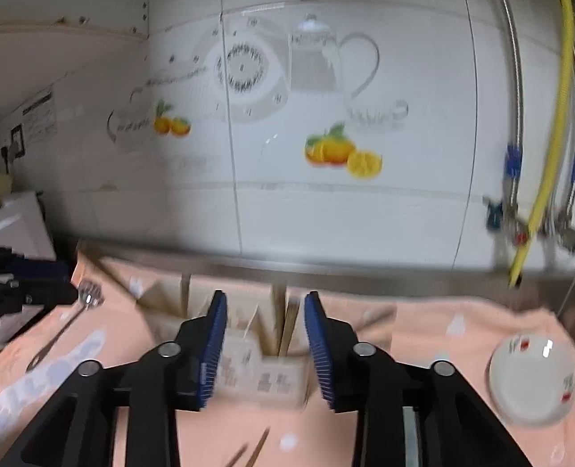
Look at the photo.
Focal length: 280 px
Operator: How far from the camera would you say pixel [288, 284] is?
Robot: 393 millimetres
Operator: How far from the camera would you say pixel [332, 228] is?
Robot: 375 millimetres
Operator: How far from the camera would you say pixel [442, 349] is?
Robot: 351 millimetres
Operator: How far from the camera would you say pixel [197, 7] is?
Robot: 266 millimetres
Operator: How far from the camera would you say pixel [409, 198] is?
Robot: 335 millimetres
